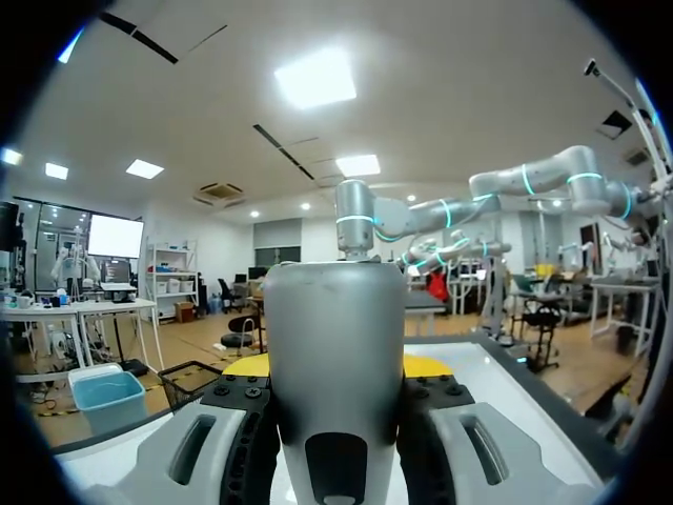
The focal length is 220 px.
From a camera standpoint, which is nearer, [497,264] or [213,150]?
[497,264]

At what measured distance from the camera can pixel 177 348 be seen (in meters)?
2.116

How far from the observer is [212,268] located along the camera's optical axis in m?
4.837

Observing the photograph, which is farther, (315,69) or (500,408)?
(315,69)

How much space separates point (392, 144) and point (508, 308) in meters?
3.019

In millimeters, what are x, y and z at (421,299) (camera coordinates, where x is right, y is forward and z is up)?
(688, 1825, -338)

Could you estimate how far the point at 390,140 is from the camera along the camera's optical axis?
249.6cm

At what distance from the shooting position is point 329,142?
8.354ft

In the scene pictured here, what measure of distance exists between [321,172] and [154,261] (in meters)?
3.501

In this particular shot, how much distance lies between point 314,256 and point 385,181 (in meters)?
2.582

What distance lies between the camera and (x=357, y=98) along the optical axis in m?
1.737

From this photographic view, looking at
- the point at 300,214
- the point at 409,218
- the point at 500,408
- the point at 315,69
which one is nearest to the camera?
the point at 500,408

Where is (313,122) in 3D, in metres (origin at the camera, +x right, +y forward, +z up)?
(-0.308, 2.119, 1.529)

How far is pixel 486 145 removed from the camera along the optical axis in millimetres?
2257

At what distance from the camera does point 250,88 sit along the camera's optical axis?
1455mm

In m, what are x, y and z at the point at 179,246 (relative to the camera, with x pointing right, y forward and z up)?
(-3.576, 3.956, 0.301)

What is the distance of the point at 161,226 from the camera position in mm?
3515

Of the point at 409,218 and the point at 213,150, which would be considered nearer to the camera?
the point at 409,218

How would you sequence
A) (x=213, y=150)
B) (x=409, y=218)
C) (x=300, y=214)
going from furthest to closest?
1. (x=300, y=214)
2. (x=213, y=150)
3. (x=409, y=218)

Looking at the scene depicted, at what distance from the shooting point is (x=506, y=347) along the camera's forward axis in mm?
1438

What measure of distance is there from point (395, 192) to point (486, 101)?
2689mm

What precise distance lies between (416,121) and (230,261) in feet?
17.258

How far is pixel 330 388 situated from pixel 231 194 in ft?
15.288
